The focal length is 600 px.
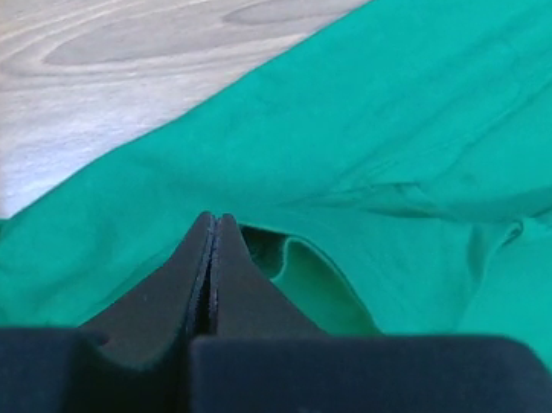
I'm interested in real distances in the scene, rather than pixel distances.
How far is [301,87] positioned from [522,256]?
143mm

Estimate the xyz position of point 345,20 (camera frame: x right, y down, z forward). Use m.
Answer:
(0.036, -0.098, 0.309)

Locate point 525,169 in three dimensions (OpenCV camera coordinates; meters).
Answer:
(0.130, -0.020, 0.319)

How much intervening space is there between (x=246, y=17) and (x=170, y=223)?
115 mm

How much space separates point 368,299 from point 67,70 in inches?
7.53

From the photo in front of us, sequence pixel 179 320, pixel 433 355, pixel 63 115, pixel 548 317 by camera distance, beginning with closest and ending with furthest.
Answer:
pixel 433 355
pixel 179 320
pixel 63 115
pixel 548 317

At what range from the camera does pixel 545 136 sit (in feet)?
1.052

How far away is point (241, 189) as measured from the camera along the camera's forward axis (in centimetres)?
29.8

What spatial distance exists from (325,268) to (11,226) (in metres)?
0.153

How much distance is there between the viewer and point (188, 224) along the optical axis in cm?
29.4

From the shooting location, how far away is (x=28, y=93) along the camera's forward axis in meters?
0.293

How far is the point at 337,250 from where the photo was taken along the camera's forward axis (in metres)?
0.303

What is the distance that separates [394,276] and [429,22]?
134 mm

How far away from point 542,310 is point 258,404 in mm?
319

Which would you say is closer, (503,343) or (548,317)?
(503,343)

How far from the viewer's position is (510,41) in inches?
12.41

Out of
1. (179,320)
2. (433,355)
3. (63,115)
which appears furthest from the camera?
(63,115)

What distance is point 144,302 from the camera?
9.1cm

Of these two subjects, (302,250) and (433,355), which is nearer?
(433,355)

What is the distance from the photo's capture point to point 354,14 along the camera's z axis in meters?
0.310

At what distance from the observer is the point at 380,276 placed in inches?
12.00

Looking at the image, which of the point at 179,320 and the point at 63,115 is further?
the point at 63,115

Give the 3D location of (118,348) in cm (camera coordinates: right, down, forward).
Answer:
(-1.9, 1.7, 7.1)
